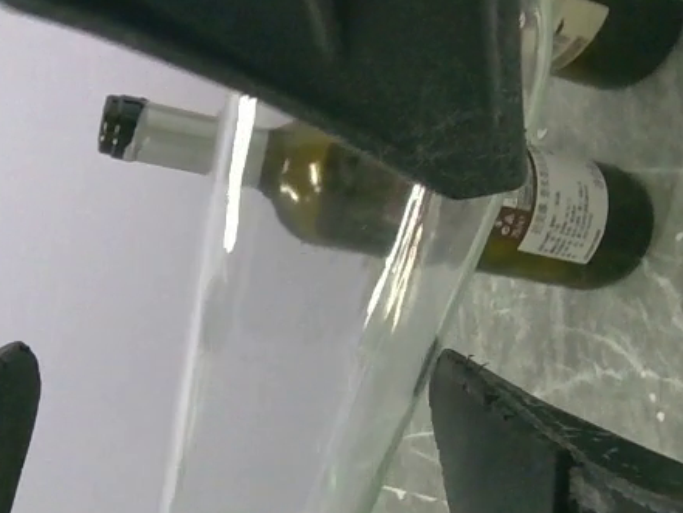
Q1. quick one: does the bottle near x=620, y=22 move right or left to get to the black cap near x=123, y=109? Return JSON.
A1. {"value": "left"}

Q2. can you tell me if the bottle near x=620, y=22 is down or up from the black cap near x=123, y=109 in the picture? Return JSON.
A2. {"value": "up"}

